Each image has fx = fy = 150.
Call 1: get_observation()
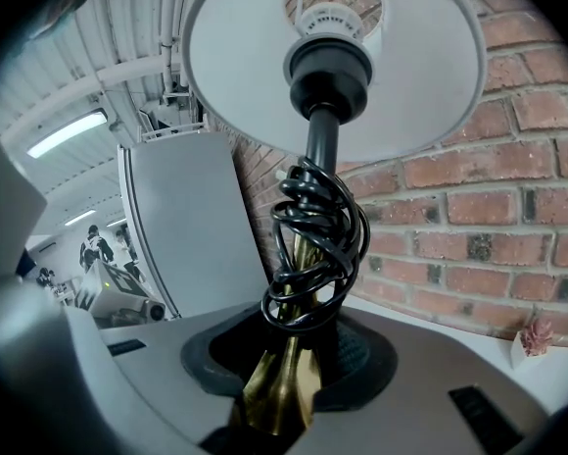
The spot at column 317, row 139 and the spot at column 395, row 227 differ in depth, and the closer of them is the spot at column 317, row 139.
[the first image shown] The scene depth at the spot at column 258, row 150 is 0.589 metres.
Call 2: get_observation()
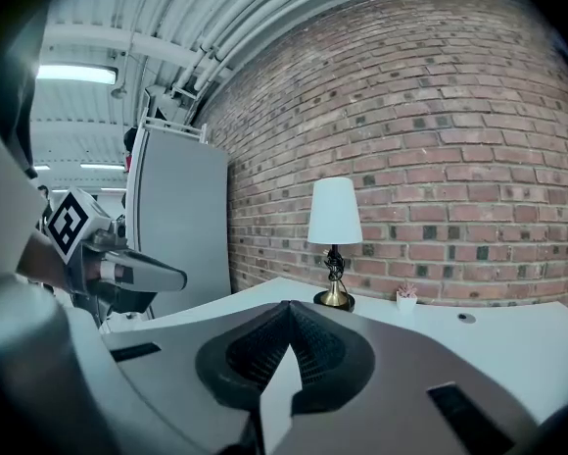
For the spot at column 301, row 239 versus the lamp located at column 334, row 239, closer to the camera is the lamp located at column 334, row 239.
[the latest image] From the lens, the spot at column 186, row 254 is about 0.717 metres away.
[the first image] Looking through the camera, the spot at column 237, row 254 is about 0.726 metres away.
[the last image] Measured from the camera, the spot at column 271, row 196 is 0.737 metres away.
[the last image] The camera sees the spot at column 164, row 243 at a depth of 0.630 metres.
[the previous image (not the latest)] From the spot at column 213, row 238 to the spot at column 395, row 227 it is 0.697 metres.
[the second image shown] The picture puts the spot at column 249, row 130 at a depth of 0.861 metres.
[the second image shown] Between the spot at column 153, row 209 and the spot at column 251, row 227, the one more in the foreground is the spot at column 153, row 209.
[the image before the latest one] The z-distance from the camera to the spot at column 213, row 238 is 0.668 metres.
